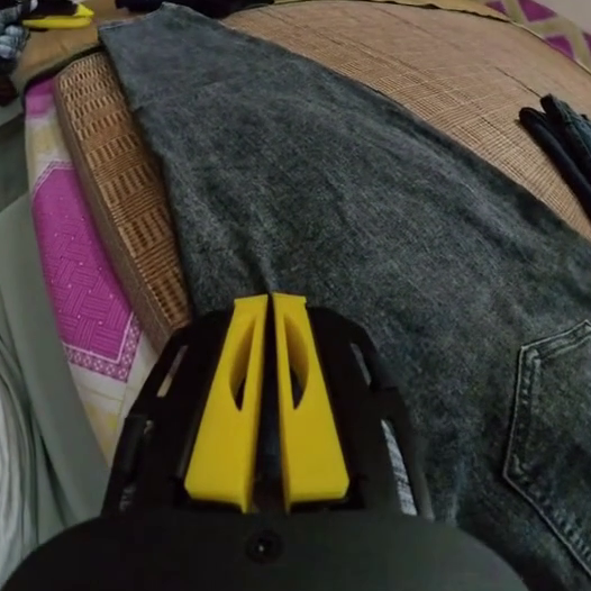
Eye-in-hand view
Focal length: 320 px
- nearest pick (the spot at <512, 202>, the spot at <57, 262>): spot at <57, 262>
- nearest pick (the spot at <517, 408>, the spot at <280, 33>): spot at <517, 408>
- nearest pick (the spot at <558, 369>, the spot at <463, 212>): spot at <558, 369>
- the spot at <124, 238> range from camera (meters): 0.23
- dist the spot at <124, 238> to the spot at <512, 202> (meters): 0.37
